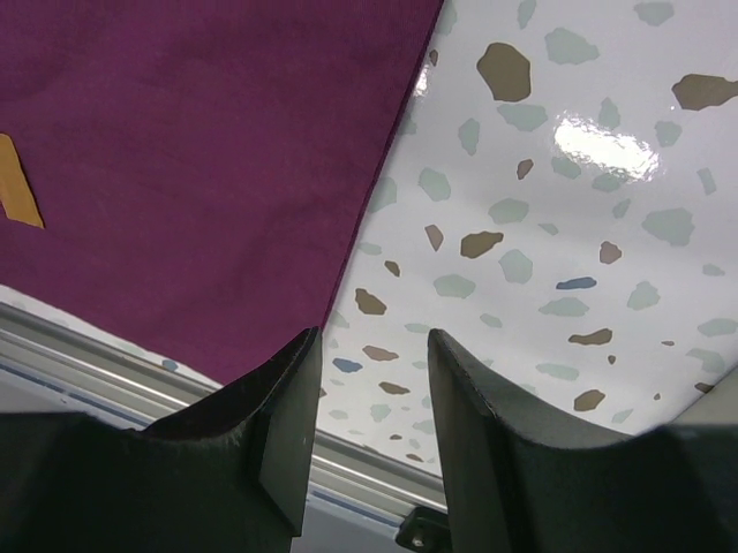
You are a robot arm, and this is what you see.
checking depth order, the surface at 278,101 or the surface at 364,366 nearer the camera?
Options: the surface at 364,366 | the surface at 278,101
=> the surface at 278,101
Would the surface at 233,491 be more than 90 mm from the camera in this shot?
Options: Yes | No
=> No
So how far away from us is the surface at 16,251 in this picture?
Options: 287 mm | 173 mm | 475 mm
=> 287 mm
